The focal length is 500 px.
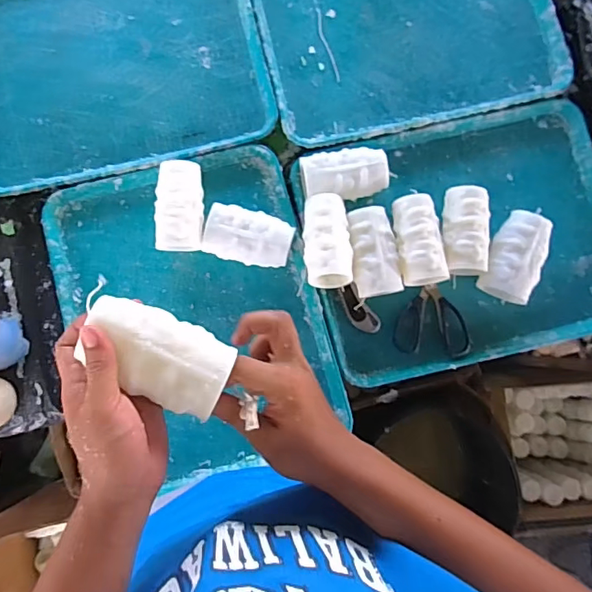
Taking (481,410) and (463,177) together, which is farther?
(481,410)

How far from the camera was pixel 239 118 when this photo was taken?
71.8cm

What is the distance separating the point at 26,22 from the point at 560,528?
1469 mm

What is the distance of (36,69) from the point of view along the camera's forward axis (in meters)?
0.688

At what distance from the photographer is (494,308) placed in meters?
0.728

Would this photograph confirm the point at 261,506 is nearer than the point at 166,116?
Yes

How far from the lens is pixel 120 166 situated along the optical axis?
0.685 m

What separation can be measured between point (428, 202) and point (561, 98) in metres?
0.262

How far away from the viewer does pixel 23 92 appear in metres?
0.686

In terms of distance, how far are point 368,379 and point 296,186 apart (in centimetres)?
28.9

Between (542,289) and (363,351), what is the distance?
0.273 metres

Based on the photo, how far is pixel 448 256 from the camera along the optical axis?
2.276 feet

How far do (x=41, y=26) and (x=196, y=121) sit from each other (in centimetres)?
27.5

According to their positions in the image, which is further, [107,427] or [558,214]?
[558,214]

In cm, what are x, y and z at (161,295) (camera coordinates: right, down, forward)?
(-19.1, -0.1, 69.0)

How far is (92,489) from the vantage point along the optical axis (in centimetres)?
35.1

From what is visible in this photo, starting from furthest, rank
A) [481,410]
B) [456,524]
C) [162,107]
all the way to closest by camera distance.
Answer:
[481,410] → [162,107] → [456,524]

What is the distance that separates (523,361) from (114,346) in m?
0.951

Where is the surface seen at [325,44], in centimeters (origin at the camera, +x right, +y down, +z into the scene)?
(4.4, -38.2, 73.6)

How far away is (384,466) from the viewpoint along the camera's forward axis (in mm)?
423

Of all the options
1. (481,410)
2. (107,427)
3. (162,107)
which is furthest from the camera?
(481,410)

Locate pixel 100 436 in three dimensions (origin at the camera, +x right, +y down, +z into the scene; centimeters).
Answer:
(-14.0, 9.9, 34.9)

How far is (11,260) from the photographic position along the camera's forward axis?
2.189 ft
